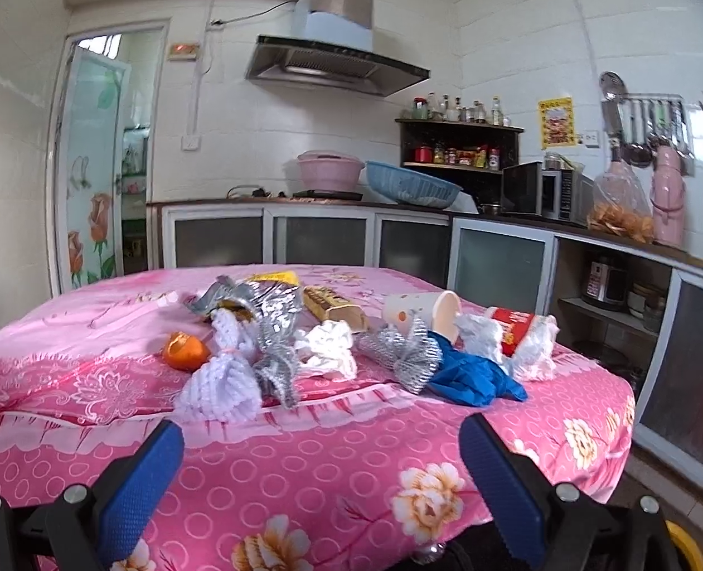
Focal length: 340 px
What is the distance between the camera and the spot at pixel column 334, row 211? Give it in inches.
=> roughly 57.3 inches
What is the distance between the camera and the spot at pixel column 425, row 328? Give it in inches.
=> roughly 13.4 inches
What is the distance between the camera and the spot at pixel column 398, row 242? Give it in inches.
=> roughly 65.1 inches
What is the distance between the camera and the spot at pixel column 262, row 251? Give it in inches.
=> roughly 54.4 inches
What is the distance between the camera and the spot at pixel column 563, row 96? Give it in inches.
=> roughly 58.1 inches
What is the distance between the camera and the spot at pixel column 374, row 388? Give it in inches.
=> roughly 10.9 inches
